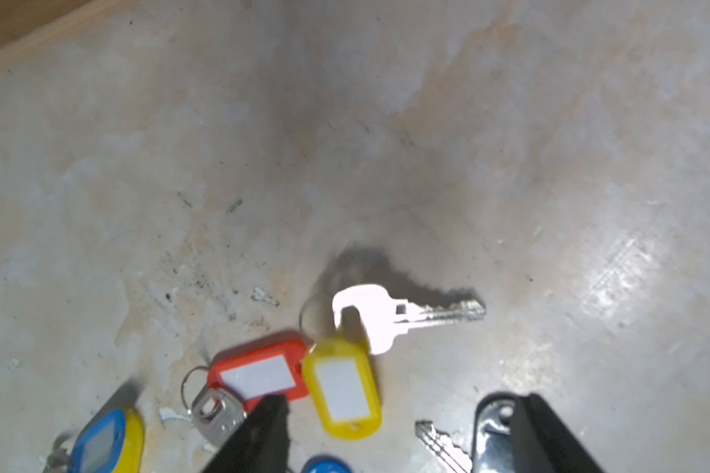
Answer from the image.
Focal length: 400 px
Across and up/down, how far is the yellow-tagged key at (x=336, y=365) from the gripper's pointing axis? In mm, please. Left by 16 mm / down by 23 mm.
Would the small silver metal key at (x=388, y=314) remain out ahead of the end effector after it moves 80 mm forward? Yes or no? No.
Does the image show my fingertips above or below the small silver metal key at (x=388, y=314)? Below.
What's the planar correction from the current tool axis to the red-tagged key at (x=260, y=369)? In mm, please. Left by 49 mm / down by 42 mm.
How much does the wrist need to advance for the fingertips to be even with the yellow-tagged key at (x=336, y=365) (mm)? 35 mm.
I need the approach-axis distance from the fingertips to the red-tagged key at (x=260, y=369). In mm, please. 50 mm.
